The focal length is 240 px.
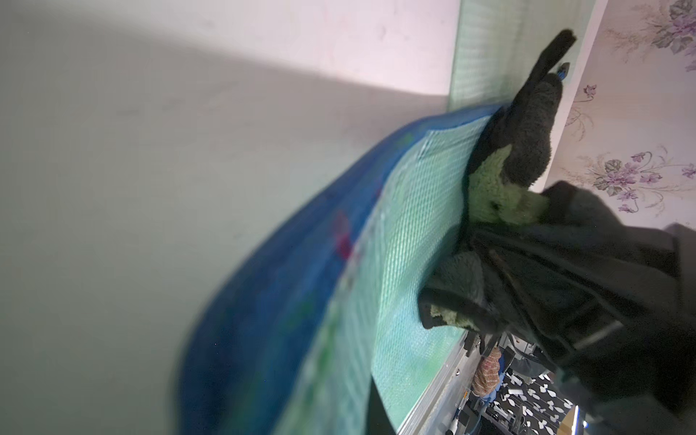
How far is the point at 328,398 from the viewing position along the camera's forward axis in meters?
0.07

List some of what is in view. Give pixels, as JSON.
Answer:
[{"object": "blue zip band", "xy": [263, 301]}]

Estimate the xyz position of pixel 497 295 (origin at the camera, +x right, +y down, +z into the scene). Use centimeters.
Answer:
(9.7, 4.8, 15.3)

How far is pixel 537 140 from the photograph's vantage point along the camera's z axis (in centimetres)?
13.8

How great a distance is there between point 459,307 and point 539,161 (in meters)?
0.09

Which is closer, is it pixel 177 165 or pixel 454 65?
pixel 177 165

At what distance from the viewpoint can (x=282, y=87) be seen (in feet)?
0.15

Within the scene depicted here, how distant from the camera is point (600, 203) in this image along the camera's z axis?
124 millimetres

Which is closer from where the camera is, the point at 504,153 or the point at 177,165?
the point at 177,165

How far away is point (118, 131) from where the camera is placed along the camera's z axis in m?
0.03

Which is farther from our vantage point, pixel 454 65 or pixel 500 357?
pixel 500 357

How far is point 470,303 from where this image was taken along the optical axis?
145 mm

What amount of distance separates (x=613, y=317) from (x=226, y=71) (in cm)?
17.2

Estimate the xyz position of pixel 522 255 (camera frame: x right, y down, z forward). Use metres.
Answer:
(0.100, 0.022, 0.137)

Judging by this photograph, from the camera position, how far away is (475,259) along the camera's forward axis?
0.509 feet

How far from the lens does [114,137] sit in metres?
0.03

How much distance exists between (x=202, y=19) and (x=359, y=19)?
0.110 ft
